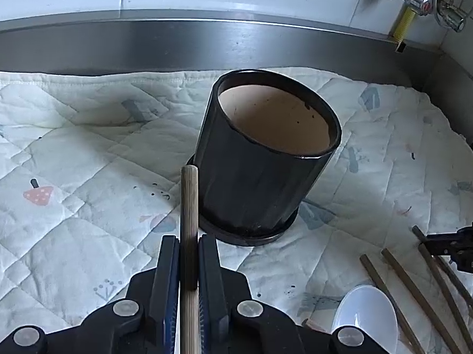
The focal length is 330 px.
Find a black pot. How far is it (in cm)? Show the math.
Pixel: (275, 129)
Opposite edges: (239, 244), (287, 77)
Size in the image = sqrt((287 - 239)^2 + (244 - 77)^2) = 174 px
Actual size: about 15.2 cm
Depth = focal length * actual size / size in the image = 330 * 15.2 / 174 = 28.8 cm
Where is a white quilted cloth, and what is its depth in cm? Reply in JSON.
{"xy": [44, 193], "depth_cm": 27.4}
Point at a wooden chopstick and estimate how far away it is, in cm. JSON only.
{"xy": [407, 330], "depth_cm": 22.4}
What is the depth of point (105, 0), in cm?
29.7
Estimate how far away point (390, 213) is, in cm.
33.2
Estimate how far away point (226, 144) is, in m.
0.222
